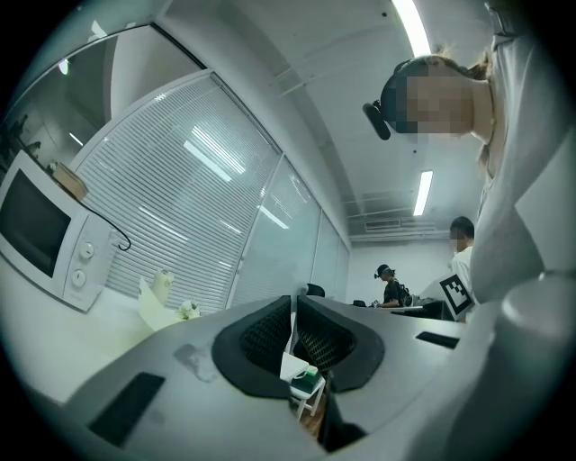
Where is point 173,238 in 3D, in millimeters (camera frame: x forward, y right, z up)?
(575, -606, -45)

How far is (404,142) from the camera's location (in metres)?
1.60

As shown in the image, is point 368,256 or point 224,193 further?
point 368,256

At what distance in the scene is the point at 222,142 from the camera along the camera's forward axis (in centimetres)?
82.3

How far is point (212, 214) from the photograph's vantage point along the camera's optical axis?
0.77 meters

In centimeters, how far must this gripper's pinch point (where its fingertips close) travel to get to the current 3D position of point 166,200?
81.0

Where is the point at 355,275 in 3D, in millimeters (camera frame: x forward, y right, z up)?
(3322, 1748, -1244)

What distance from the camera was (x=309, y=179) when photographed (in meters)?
1.80

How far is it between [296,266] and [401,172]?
263.4cm

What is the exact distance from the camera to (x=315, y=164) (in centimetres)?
204.9

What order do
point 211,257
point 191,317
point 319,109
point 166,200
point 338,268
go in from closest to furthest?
point 191,317, point 166,200, point 211,257, point 319,109, point 338,268

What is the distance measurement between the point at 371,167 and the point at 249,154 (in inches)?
89.59

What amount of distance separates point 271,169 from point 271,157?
0.472 feet

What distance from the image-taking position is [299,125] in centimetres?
172.4

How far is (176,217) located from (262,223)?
0.62 metres

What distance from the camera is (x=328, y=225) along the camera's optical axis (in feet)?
7.78

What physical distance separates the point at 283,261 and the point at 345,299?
2762 mm

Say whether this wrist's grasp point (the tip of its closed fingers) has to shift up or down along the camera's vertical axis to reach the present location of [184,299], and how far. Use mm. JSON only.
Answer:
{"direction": "down", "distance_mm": 327}

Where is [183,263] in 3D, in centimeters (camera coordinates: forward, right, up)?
(60.5, -57.3, -18.1)

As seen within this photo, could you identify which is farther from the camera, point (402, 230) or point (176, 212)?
point (402, 230)

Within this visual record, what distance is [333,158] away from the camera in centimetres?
236.5

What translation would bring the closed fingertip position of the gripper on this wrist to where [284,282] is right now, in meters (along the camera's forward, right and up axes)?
(1.163, -0.062, -0.462)

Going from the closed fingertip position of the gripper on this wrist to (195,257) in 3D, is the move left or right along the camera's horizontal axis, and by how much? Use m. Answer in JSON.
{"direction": "left", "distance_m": 0.540}

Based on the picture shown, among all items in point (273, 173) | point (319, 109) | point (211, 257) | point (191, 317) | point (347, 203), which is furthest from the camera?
point (347, 203)

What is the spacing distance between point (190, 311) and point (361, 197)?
11.307ft

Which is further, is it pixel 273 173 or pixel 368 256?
pixel 368 256

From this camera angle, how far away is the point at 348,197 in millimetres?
3122
